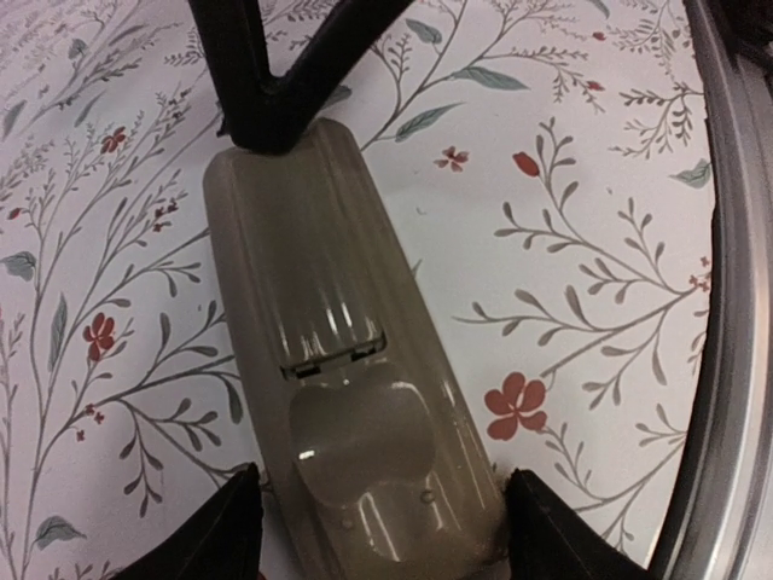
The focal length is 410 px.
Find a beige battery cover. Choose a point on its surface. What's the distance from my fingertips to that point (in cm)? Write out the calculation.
Where the fingertips would meet: pixel (384, 492), depth ≈ 9.4 cm
Beige battery cover: pixel (388, 492), depth ≈ 7.6 cm
Forward = object depth - fingertip depth = 7.6 - 9.4 = -1.8 cm
Right of the fingertips ≈ 0.1 cm
Down from the fingertips ≈ -1.0 cm
Total distance = √(forward² + right² + down²) = √((-1.8)² + 0.1² + (-1.0)²) = 2.1 cm
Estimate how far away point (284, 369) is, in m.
0.086
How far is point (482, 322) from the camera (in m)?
0.112
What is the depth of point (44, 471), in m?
0.098
